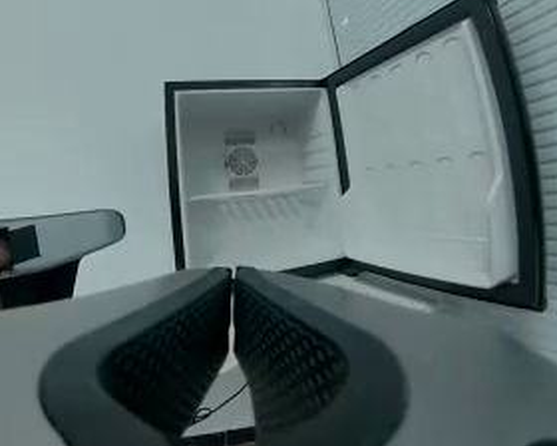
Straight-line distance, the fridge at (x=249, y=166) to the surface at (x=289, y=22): 61.3 cm.
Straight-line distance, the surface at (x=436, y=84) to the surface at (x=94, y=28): 108.2 cm.
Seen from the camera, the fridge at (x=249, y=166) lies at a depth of 86.3 cm.
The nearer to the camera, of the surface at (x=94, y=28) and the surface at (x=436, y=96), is the surface at (x=436, y=96).
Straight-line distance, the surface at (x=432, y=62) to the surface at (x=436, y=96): 5.7 cm.
